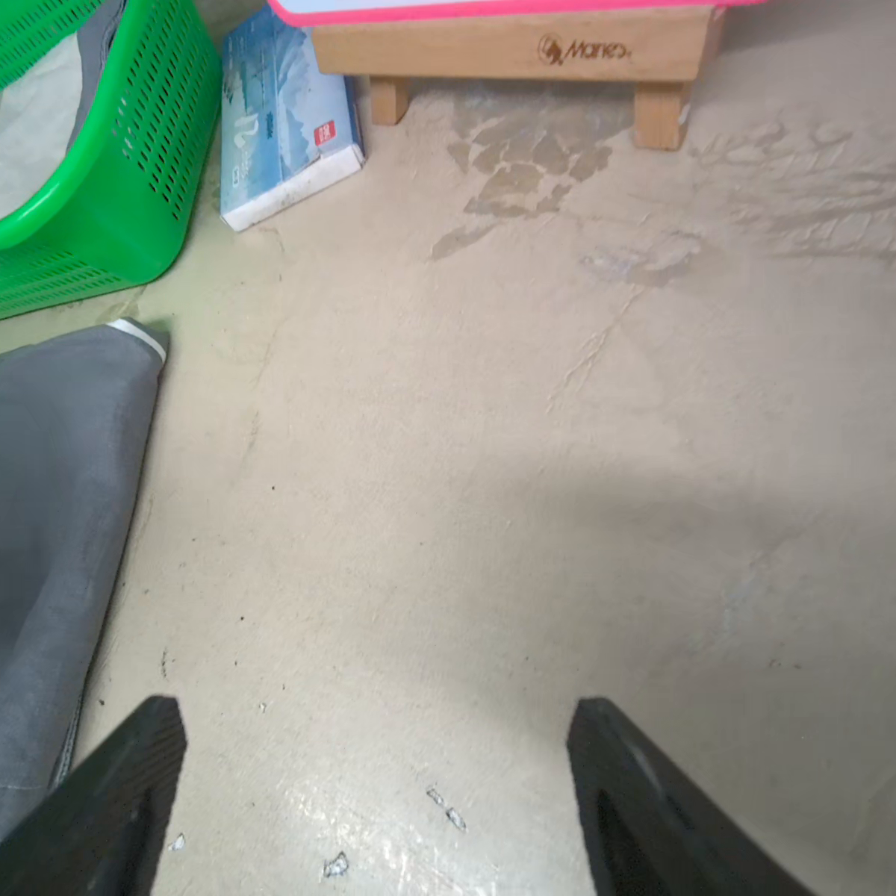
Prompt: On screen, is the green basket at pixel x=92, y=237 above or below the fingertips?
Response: The green basket at pixel x=92, y=237 appears above the fingertips in the image.

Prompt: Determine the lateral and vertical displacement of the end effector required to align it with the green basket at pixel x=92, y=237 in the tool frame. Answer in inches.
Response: It's 6.9 inches left and 2.2 inches up.

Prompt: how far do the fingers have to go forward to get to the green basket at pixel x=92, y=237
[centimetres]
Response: It's 26.3 centimetres.

